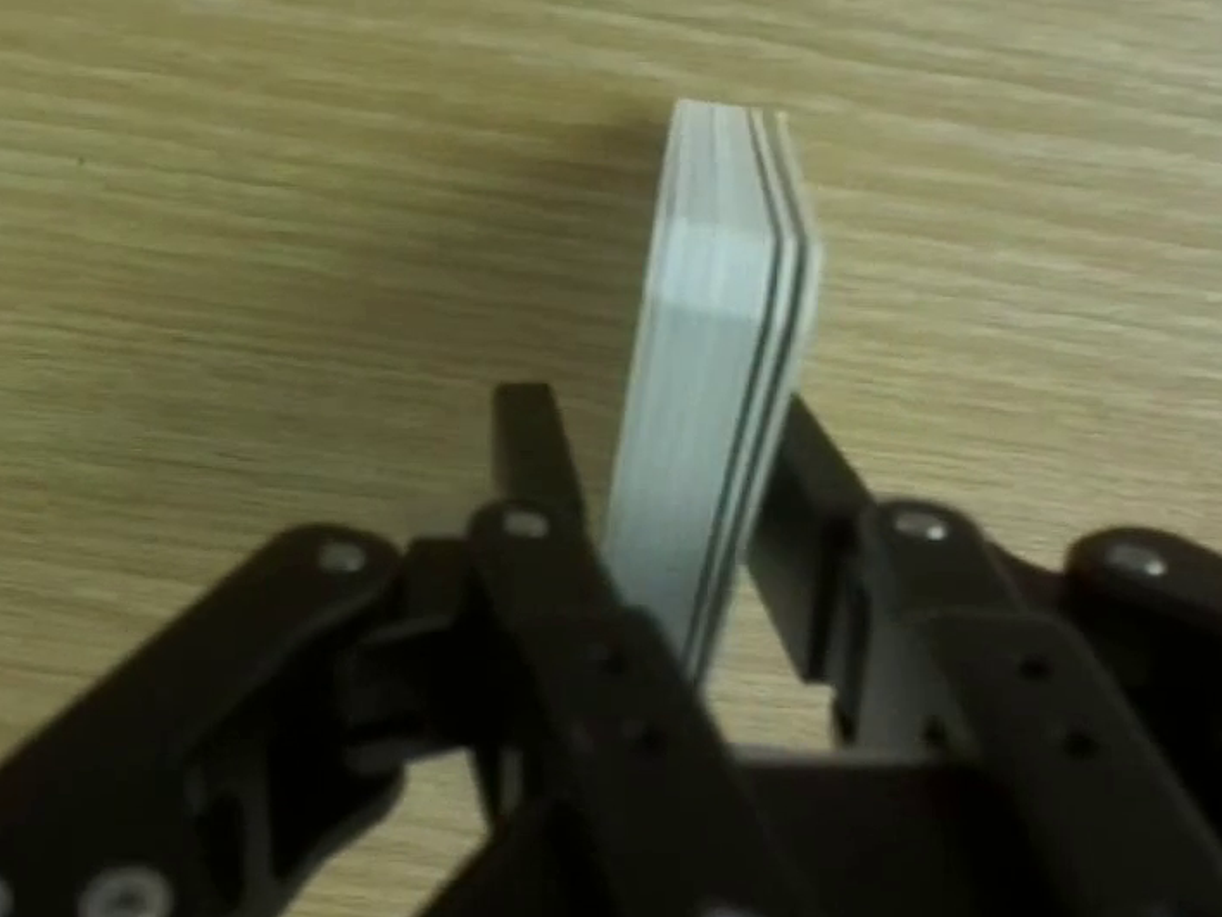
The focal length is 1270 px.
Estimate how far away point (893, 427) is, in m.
0.238
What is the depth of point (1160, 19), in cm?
21.1
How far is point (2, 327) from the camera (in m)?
0.235
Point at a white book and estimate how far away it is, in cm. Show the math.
Location: (734, 259)
Opposite edges: (631, 379), (787, 404)
Apparent size = sqrt((787 - 631)**2 + (404 - 379)**2) = 158 px
True size ~ 1.7 cm
Distance from the camera = focal length * true size / apparent size = 1270 * 1.7 / 158 = 13.7 cm
